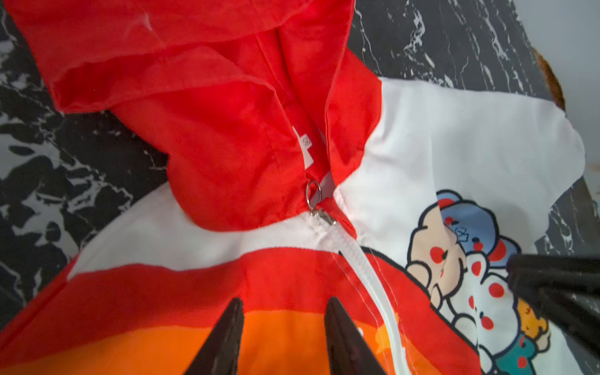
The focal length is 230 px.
**Where along the depth axis is the slider at pixel (323, 218), counting from the camera in cm?**
~16.2 centimetres.

**Say the depth of the surface at (490, 260). (in cm)**
~21.8 centimetres.

**What's the distance from my viewpoint to the surface at (14, 230) in cm?**
~10.7 centimetres.

**quick q: the surface at (370, 359) farther from cam than the surface at (232, 15)? True or false?**
False.

**Given 6.6 centimetres, is the surface at (72, 185) nearer the camera than that? True or false?**
False.

**Estimate the distance between the camera and the surface at (390, 199). (in cm)**
~18.3 centimetres.

**Could you check if the surface at (75, 20) is closer to the camera than 25 centimetres? True or false?**
True.

